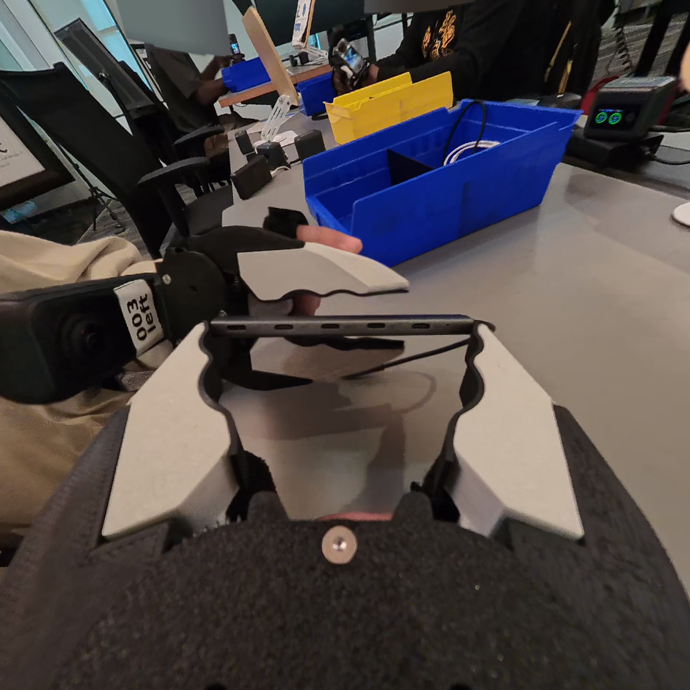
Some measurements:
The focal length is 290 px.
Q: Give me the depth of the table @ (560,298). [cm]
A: ~29 cm.
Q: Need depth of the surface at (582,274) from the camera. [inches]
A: ~12 in.
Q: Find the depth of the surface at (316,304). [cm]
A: ~21 cm.
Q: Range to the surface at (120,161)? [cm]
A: ~105 cm.
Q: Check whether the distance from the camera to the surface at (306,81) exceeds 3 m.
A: No.
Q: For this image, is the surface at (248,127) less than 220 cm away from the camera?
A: Yes.
